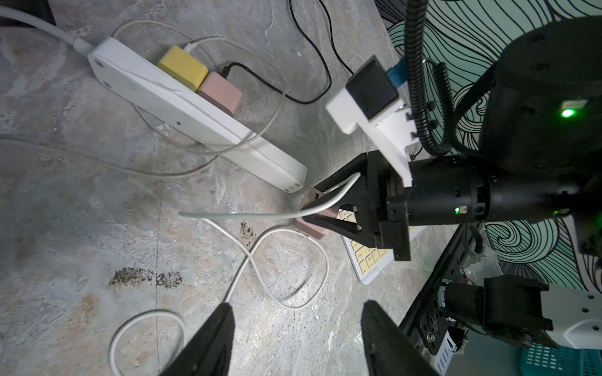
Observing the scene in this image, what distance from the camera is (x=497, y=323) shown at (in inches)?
12.93

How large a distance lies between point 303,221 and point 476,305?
1.119 ft

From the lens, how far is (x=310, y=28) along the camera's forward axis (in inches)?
14.91

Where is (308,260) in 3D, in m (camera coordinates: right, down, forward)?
(0.016, 0.088, 0.286)

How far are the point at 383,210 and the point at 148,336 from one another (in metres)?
0.238

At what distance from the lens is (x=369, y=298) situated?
1.076ft

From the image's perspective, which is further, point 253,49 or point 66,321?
point 253,49

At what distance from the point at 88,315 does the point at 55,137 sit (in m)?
0.150

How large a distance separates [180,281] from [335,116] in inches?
8.16

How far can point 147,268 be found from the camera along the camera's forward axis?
0.202 meters

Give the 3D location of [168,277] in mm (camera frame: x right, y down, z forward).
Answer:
(-127, 79, 209)

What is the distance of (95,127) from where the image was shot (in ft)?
0.672

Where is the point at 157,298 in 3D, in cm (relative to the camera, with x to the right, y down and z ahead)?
(-13.3, 9.5, 20.1)

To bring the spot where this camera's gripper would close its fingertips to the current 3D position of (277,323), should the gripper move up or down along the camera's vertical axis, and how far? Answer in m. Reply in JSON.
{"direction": "down", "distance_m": 0.096}

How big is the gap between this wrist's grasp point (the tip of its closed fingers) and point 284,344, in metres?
0.195

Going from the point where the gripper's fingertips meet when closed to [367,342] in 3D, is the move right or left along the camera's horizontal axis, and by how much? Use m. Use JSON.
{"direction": "right", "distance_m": 0.029}

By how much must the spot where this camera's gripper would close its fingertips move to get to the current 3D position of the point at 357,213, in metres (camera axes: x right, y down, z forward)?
(0.059, -0.030, 0.109)

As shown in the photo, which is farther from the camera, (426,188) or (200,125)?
(200,125)

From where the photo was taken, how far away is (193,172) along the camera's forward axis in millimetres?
236

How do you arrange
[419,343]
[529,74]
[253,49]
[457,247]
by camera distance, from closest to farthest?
[529,74]
[253,49]
[419,343]
[457,247]

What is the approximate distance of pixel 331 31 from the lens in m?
0.398

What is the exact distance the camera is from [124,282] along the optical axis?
0.192m

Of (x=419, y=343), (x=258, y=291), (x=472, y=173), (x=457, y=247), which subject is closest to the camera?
(x=472, y=173)

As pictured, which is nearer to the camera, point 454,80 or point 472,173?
point 472,173

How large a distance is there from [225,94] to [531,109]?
257 mm

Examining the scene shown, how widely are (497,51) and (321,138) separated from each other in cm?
45.1

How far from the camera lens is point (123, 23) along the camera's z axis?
232 millimetres
